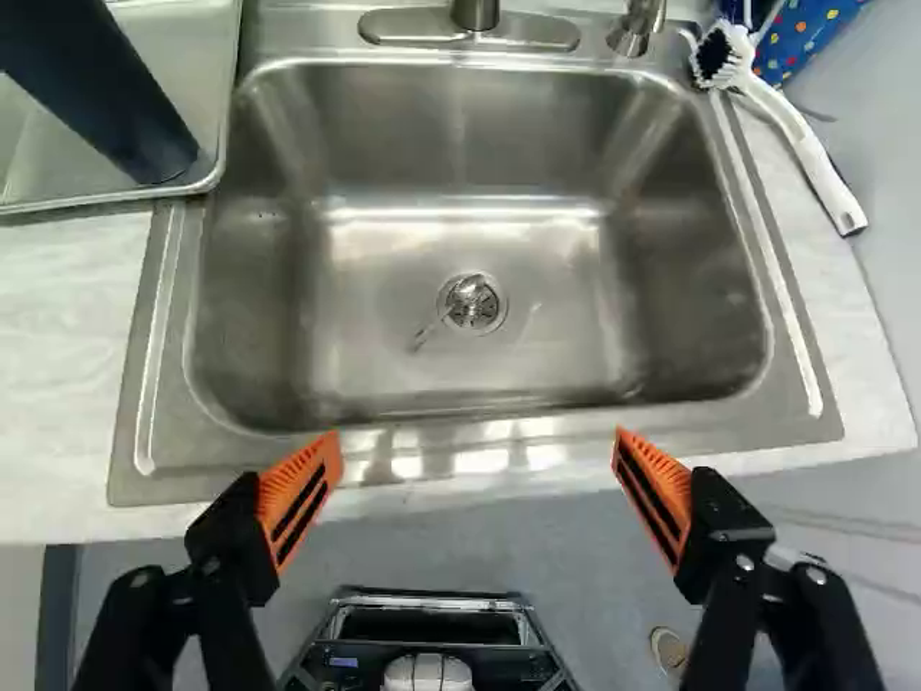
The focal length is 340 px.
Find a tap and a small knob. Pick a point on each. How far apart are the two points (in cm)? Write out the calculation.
Tap: pixel (475, 16), depth ~ 37.1 cm
Small knob: pixel (636, 25), depth ~ 39.8 cm
Offset in the image plane ~ 19.3 cm
Depth offset = 39.8 - 37.1 = 2.7 cm
Total distance = sqrt(offset in the image plane**2 + depth offset**2) = sqrt(19.3**2 + 2.7**2) = 19.5 cm
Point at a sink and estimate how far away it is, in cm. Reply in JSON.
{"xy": [419, 130], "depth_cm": 46.3}
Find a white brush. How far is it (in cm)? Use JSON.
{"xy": [803, 150], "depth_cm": 39.4}
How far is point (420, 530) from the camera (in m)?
1.064
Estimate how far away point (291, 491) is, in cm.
13.5
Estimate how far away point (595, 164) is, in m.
0.534
